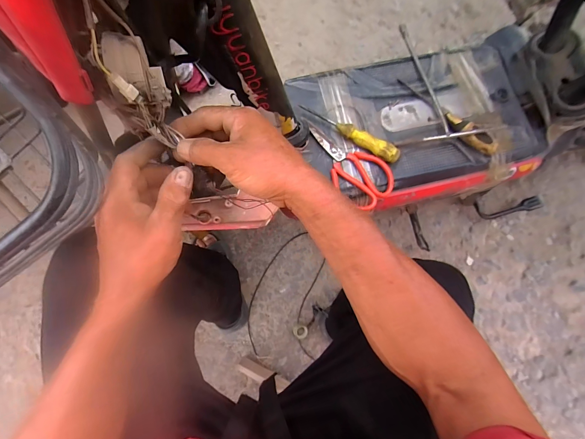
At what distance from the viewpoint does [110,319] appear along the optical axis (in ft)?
0.852

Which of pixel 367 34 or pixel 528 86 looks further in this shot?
pixel 367 34

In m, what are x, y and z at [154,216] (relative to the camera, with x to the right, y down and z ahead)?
(-0.121, -0.002, 0.258)

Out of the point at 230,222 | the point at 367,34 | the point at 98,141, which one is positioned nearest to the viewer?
the point at 98,141

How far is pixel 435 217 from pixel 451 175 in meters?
0.352

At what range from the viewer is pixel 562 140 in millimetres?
633

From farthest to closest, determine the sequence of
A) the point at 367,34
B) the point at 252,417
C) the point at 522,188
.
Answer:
1. the point at 367,34
2. the point at 522,188
3. the point at 252,417

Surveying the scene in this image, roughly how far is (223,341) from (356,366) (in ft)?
1.783

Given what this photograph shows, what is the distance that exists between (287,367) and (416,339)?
0.622 metres

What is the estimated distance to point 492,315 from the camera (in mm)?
807

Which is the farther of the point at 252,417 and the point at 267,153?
the point at 252,417

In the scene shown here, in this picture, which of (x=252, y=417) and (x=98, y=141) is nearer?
(x=98, y=141)

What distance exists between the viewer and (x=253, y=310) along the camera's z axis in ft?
2.703

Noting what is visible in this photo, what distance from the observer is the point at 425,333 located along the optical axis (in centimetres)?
25.5

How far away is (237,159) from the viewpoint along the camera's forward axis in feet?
0.808

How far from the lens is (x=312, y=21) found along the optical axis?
1044mm

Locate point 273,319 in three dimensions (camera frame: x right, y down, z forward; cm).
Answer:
(-5.5, 28.1, 82.4)

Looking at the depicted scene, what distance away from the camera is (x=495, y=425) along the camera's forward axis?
0.738ft

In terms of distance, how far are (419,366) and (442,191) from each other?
41.2cm

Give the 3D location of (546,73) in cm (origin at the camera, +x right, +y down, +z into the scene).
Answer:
(48.4, -27.8, 55.8)

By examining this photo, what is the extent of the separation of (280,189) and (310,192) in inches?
1.07

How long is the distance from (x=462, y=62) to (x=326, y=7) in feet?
2.282

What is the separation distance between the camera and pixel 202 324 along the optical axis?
0.823 m
